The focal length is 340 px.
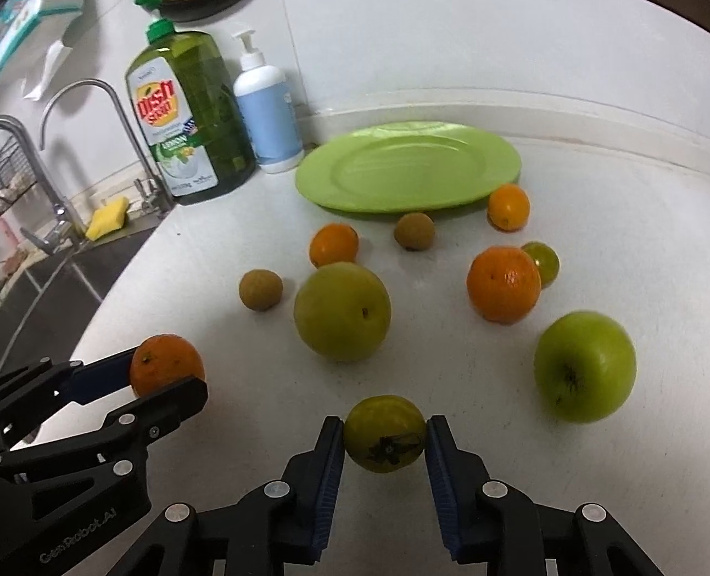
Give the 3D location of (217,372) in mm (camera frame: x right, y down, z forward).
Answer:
(-86, 50, 193)

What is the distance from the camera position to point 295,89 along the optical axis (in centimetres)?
39.6

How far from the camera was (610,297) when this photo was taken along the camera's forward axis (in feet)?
0.575

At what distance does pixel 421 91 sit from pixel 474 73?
2.80 inches

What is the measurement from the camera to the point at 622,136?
32.3 centimetres

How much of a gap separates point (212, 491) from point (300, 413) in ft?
0.211

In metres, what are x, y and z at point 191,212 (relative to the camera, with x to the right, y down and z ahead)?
(-0.202, -0.098, 0.379)

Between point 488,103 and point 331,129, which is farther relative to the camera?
point 331,129

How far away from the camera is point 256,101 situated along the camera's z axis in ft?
1.063

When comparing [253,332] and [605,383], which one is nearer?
[605,383]

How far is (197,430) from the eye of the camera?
0.165 m

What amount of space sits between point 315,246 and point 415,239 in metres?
0.067

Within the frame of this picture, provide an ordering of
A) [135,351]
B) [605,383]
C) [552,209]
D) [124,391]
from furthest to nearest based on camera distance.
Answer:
[552,209] → [124,391] → [135,351] → [605,383]

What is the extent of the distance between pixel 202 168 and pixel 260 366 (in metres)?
0.281

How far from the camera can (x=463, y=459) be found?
0.275 feet

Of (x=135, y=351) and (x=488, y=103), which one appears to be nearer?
(x=135, y=351)

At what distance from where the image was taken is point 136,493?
0.232 ft

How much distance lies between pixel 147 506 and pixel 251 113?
37.4 centimetres

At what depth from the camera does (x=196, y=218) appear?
0.362 meters

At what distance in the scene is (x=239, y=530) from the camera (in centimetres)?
5.7

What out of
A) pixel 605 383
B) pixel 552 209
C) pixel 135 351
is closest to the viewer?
pixel 605 383

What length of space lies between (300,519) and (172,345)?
11.3cm

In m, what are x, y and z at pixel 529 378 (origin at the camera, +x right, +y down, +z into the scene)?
(0.088, 0.044, 0.151)
